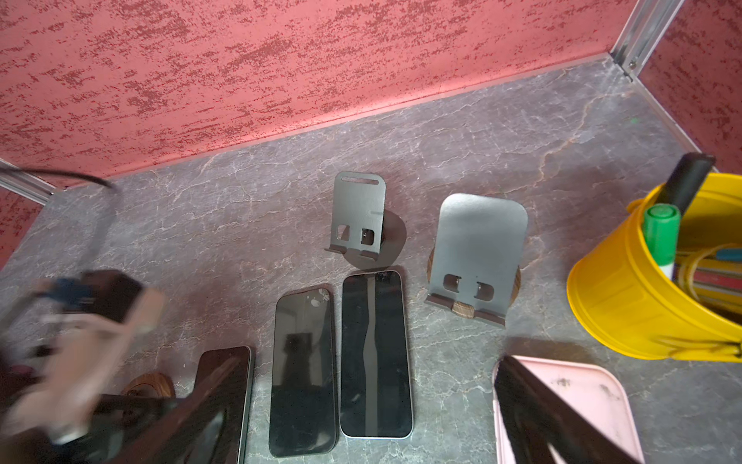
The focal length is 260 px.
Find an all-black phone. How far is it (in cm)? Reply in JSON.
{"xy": [375, 364], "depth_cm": 26.4}
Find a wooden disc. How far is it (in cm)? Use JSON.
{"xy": [465, 310], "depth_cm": 23.9}
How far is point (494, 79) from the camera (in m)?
0.421
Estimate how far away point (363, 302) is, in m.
0.296
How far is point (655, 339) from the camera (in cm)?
17.9
